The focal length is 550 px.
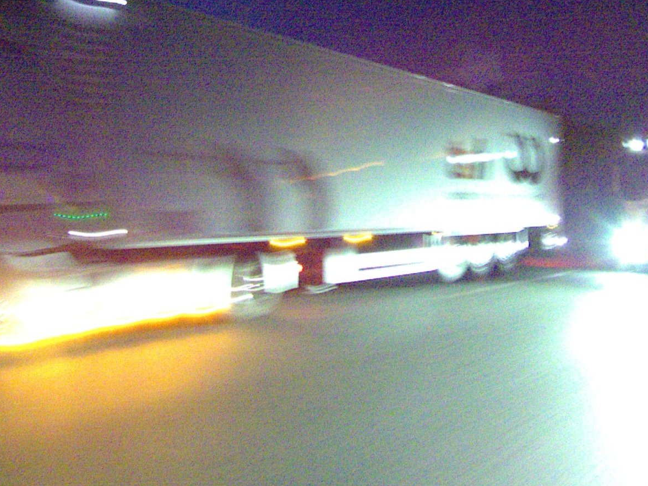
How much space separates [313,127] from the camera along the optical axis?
8.33m

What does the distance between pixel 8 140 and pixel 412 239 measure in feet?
33.4

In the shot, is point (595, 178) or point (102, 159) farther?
point (595, 178)

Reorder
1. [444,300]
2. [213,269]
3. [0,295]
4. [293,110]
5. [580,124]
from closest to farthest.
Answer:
[0,295] → [213,269] → [293,110] → [444,300] → [580,124]

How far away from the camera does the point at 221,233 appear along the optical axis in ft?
23.1

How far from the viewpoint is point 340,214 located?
29.2 ft

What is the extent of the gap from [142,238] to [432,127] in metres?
6.62

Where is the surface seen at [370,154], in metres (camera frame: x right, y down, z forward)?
(0.76, -1.44, 9.44)

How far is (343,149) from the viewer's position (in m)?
8.92

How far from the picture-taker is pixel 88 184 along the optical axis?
572 centimetres

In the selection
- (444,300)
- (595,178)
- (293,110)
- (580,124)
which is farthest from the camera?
(580,124)

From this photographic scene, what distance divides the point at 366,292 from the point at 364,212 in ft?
5.68

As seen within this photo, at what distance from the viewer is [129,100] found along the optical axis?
6.28 m

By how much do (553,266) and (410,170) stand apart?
721 centimetres

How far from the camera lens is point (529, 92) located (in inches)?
2011

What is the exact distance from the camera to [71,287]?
5.62 metres

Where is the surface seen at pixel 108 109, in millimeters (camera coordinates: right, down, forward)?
(-2547, -1526, 6133)

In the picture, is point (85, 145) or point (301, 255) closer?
point (85, 145)

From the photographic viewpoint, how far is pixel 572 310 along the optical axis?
8901 mm

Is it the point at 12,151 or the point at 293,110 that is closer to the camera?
the point at 12,151

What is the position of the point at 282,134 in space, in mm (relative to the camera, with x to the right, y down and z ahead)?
(-600, -1510, 7846)

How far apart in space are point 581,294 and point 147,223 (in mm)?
7876

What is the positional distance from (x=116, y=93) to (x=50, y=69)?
94 centimetres
